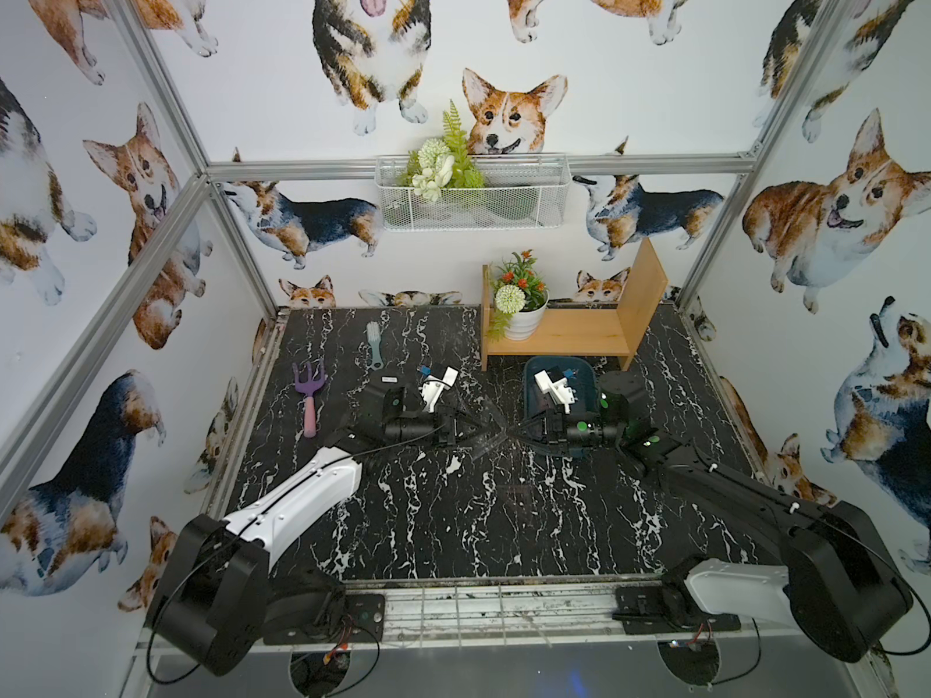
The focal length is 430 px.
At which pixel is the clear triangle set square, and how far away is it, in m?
(507, 436), 0.981 m
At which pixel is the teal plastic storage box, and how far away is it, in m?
(579, 370), 1.019 m
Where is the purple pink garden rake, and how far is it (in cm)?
(311, 385), 107.1 cm
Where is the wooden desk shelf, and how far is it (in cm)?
(621, 331), 109.1 cm
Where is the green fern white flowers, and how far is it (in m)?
(437, 166), 0.804 m
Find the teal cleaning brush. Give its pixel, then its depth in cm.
(373, 331), 117.4 cm
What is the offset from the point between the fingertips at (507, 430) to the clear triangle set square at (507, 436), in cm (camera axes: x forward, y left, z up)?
23.1, -2.3, -6.0
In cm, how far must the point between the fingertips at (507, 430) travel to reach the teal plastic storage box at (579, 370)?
34.4
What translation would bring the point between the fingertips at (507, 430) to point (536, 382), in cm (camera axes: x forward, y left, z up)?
2.2, -5.4, 8.0
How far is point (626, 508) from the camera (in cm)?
87.5
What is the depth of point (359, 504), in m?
0.885
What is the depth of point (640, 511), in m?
0.872
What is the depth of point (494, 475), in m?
0.920
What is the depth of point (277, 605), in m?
0.523
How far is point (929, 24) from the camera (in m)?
0.668
